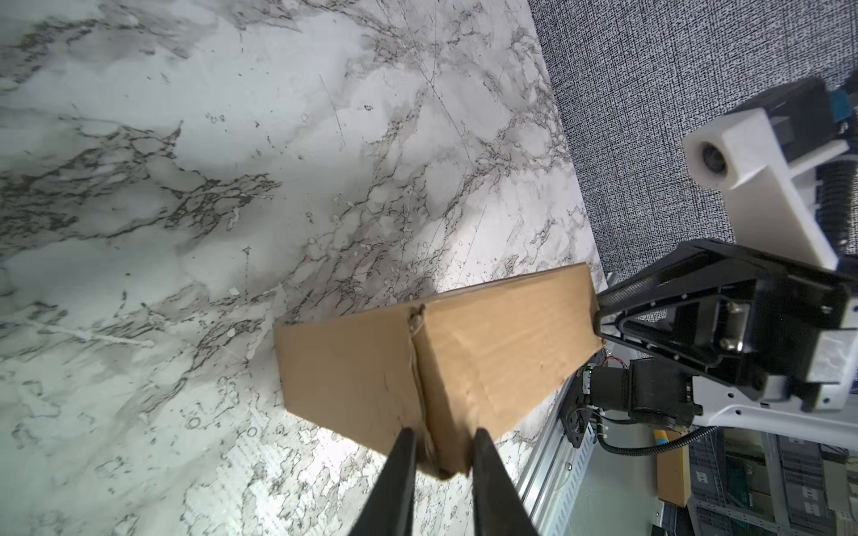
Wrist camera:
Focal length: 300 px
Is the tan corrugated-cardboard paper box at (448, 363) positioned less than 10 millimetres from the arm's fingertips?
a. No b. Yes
a
